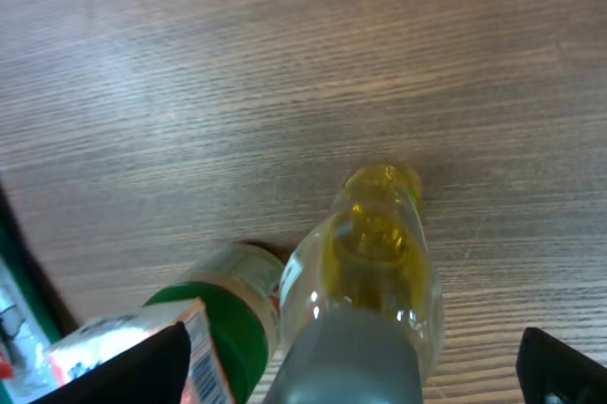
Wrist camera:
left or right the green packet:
Left
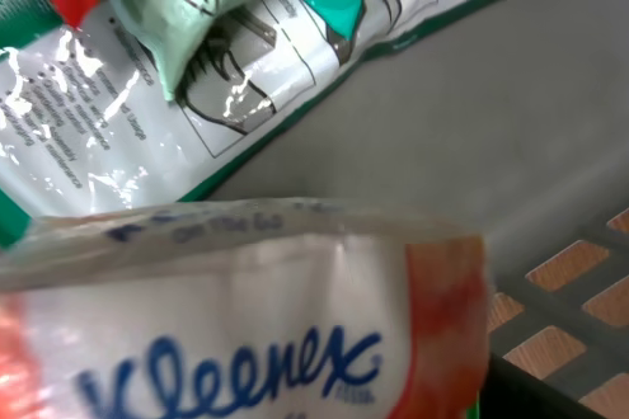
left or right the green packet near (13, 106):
Left
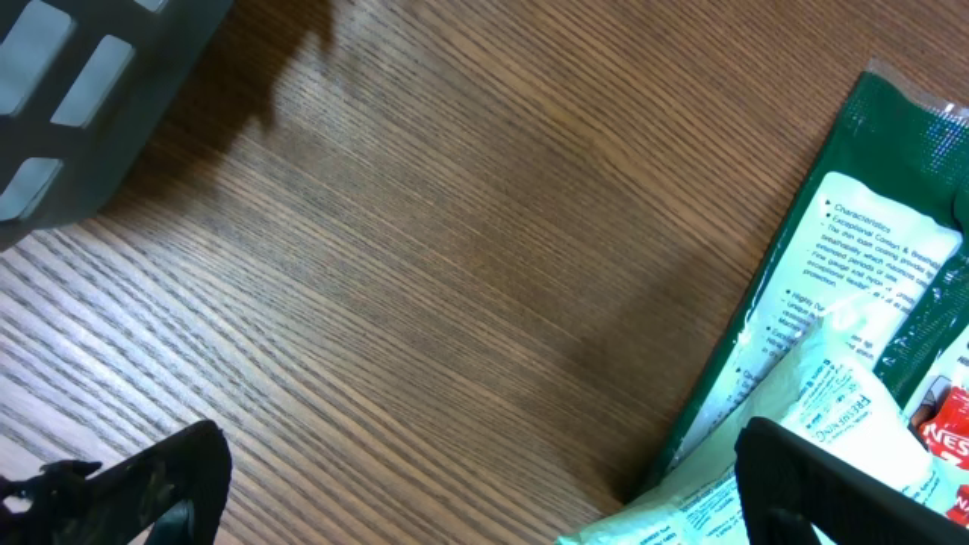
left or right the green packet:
Right
